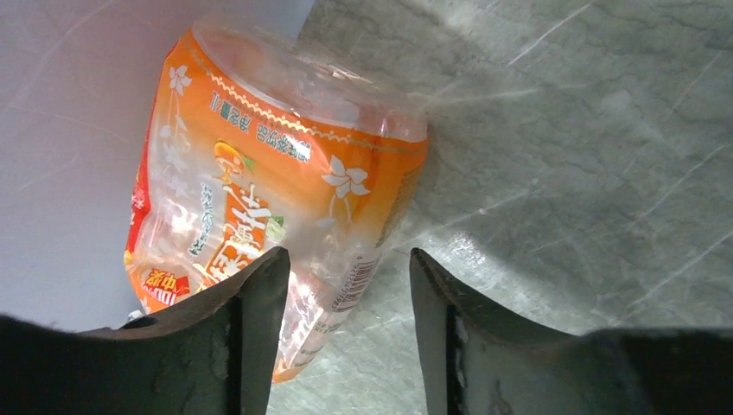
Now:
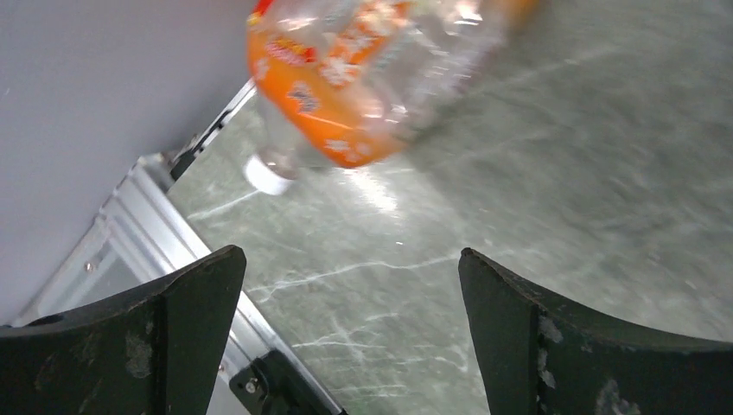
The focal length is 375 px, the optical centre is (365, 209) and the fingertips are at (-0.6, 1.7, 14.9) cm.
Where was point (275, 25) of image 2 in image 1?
[145, 262]
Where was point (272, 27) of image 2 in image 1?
[143, 264]
